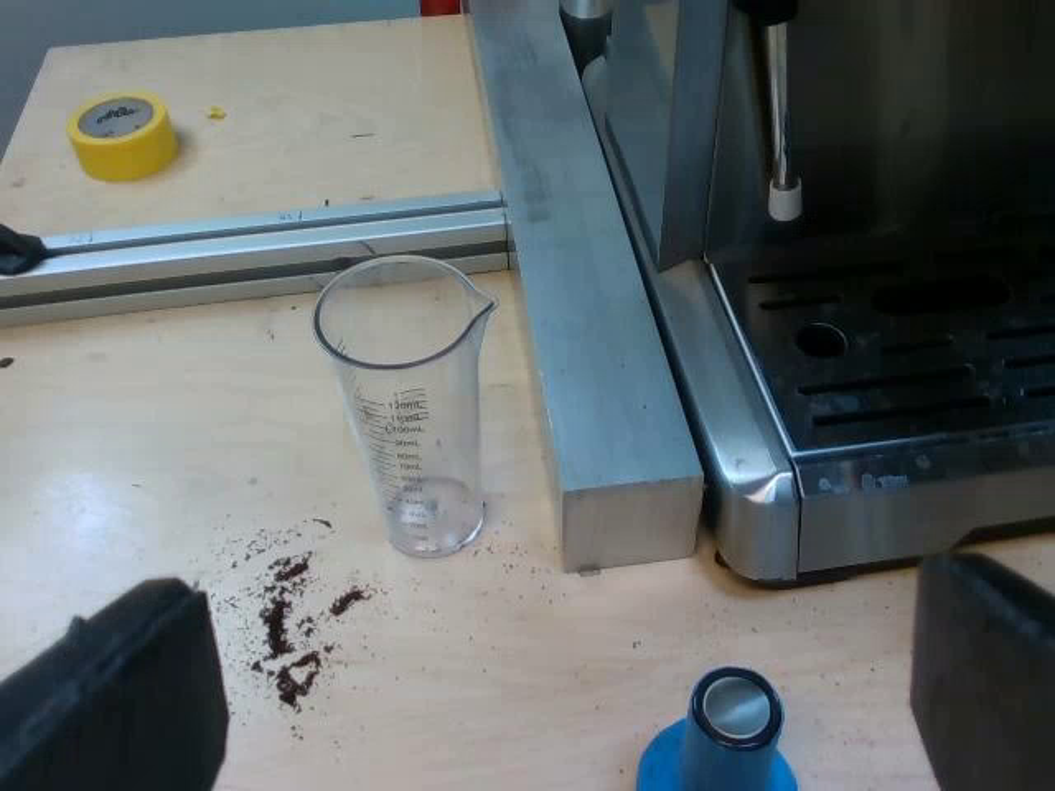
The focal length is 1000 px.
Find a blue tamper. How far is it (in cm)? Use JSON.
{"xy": [726, 734], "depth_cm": 27.0}
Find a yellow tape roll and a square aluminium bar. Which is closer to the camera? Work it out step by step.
Yellow tape roll: pixel (122, 135), depth ≈ 56.8 cm
Square aluminium bar: pixel (594, 330), depth ≈ 40.8 cm
Compare the depths: 40.8 < 56.8
Closer to the camera: square aluminium bar
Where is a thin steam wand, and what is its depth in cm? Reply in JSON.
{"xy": [775, 116], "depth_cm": 37.5}
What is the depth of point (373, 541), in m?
0.403
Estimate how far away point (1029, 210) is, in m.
0.437
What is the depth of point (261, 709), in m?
0.356
